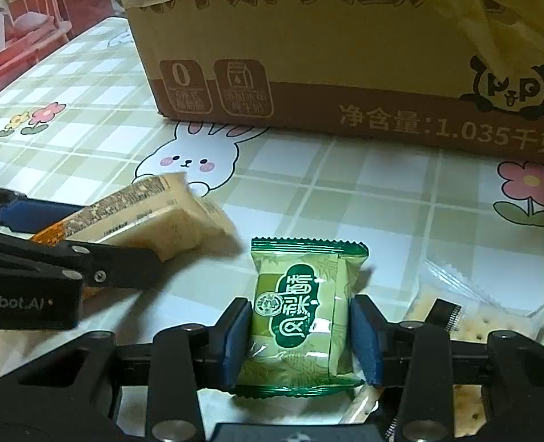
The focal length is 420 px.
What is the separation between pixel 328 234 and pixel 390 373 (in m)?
0.112

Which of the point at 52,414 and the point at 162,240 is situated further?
the point at 162,240

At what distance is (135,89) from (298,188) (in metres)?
0.214

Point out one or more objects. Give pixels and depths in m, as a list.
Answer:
- small green snack packet [302,319]: 0.137 m
- big taped brown cardboard box [359,56]: 0.207 m

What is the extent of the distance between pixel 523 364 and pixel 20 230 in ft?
0.716

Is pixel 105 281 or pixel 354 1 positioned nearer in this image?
pixel 105 281

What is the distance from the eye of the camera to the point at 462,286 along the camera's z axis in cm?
16.8

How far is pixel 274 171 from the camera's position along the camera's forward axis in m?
0.244

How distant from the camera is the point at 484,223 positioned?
0.621ft

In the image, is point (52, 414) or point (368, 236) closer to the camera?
point (52, 414)

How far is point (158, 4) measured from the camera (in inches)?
8.99

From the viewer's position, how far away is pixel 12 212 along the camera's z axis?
0.608ft

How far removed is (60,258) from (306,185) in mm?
135

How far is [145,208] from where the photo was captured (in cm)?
18.9

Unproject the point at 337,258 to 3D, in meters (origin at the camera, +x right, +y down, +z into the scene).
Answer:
(0.024, 0.014, 0.153)

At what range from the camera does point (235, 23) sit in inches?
8.67

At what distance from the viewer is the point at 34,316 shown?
11.5 centimetres

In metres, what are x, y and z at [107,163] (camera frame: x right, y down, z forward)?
(-0.116, -0.040, 0.283)
